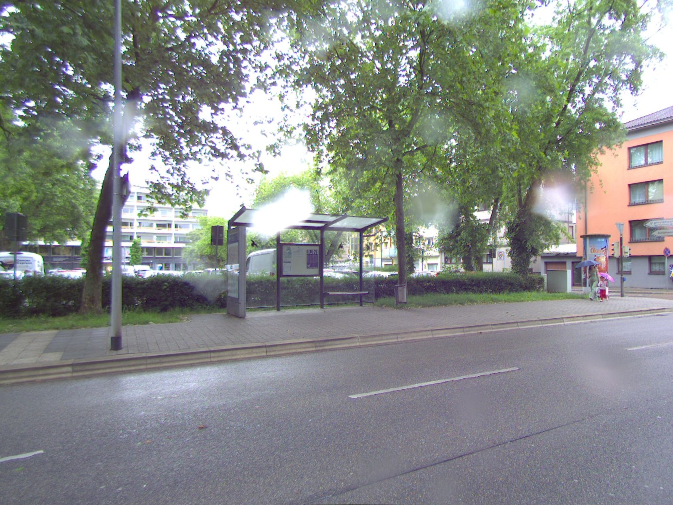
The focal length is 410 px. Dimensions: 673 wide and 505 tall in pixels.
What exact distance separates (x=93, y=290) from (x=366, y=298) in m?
7.88

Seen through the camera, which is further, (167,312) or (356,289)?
(356,289)

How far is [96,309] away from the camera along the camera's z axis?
36.4 ft

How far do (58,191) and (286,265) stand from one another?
4542 cm

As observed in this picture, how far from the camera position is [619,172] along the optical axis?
104ft

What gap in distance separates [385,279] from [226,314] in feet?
25.7

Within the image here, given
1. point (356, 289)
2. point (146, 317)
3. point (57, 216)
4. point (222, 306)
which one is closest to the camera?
point (146, 317)

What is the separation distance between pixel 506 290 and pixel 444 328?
1029 cm

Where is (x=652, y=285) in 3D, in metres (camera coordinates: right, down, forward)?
(23.22, 2.34, 29.23)

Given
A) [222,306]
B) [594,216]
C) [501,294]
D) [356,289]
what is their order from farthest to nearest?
[594,216] → [501,294] → [356,289] → [222,306]

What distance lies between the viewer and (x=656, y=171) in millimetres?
29663

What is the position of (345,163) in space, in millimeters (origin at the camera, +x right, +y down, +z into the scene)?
(254, -2376, 11511)

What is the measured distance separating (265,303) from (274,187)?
28.8 metres

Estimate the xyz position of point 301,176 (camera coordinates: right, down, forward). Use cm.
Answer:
(-363, -756, 4351)

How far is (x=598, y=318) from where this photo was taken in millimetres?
11990

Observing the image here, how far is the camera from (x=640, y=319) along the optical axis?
37.6ft

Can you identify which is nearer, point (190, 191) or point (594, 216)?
point (190, 191)

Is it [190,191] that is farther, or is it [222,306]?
[190,191]

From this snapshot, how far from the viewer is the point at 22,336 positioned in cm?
802

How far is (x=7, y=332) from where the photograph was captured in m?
8.57

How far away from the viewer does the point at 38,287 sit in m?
11.6

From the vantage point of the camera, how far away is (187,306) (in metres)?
12.9

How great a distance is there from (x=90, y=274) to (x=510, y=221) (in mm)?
18258
